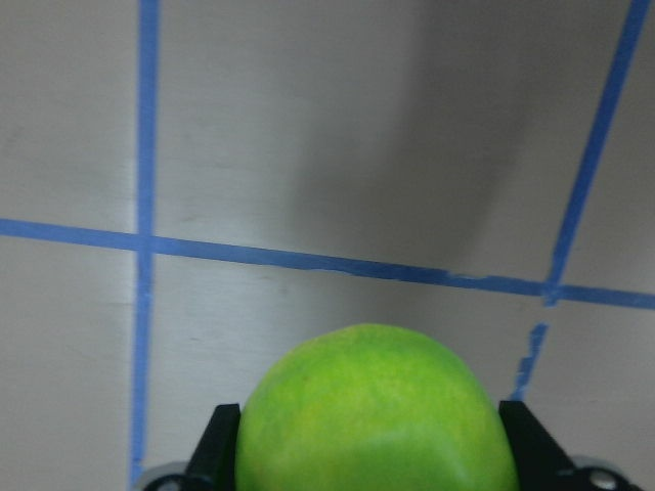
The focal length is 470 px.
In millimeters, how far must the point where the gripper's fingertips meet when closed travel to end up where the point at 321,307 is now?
127

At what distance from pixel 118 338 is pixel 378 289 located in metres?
0.16

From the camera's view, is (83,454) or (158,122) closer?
(158,122)

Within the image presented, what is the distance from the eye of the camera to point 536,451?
12.0 centimetres

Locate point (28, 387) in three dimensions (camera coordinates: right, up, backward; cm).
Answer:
(-19.0, -8.8, -29.7)

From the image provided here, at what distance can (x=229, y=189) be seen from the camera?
0.850ft

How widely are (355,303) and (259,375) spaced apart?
0.08 meters

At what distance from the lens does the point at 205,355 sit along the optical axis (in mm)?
293

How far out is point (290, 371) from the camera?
5.11 inches

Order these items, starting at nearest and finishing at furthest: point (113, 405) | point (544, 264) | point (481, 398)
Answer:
point (481, 398), point (544, 264), point (113, 405)

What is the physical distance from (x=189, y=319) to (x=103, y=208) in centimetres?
8.0

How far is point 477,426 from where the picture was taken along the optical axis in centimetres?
11.9

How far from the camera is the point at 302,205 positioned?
0.26m

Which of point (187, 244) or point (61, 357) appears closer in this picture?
point (187, 244)

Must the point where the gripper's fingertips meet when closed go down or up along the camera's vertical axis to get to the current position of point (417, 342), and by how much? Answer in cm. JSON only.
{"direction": "up", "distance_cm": 2.9}

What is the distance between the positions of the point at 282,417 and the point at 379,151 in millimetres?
170

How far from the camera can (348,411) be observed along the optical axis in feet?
0.38

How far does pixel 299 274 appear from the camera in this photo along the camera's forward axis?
0.28 meters

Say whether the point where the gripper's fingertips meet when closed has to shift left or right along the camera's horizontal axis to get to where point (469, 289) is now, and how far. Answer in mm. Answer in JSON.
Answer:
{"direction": "right", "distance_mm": 70}

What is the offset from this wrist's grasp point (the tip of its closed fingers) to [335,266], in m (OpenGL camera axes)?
(-0.010, 0.046, -0.115)

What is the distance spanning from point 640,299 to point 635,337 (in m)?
0.03

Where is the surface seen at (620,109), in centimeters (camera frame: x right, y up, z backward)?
(15.4, 7.3, -25.0)

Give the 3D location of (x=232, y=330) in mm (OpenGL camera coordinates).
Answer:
(-59, -51, -288)

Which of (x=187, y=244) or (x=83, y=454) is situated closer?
(x=187, y=244)

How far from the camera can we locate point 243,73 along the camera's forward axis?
239mm

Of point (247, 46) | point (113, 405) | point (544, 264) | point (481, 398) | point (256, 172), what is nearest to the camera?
point (481, 398)

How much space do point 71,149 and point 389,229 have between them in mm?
176
